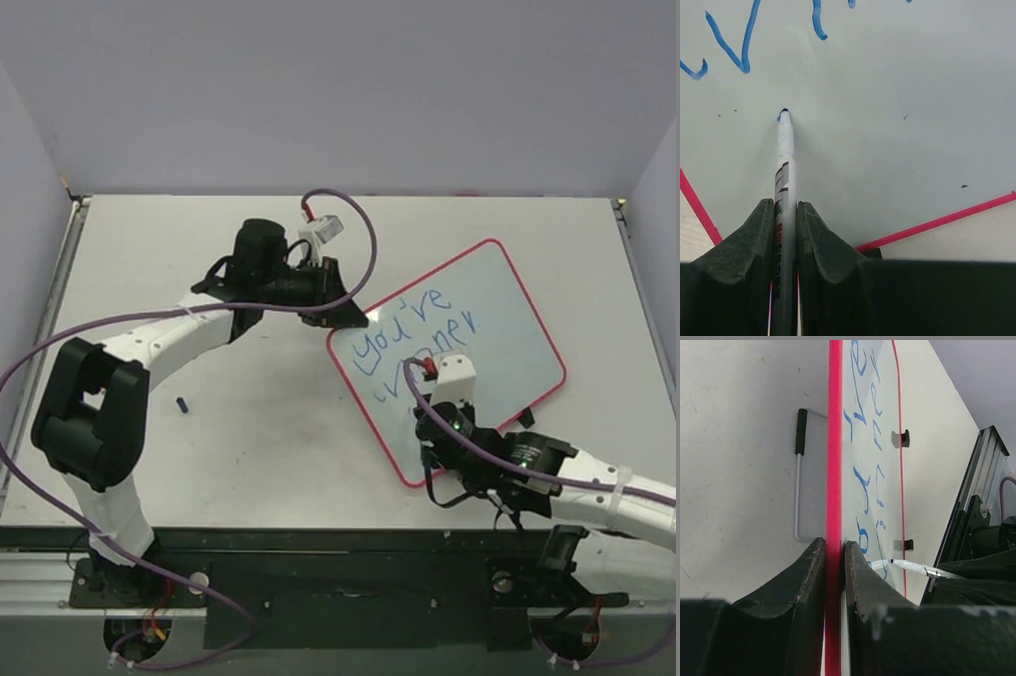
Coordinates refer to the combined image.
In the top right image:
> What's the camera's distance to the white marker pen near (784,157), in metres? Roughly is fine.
Approximately 0.15 metres.
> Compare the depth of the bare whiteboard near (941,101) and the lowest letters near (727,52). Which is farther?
The bare whiteboard is further.
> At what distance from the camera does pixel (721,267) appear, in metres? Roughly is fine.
About 0.07 metres from the camera.
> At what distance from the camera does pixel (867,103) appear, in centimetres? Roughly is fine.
Somewhere near 17 centimetres.
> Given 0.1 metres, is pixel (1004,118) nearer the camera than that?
No.
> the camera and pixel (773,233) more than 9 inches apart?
No.
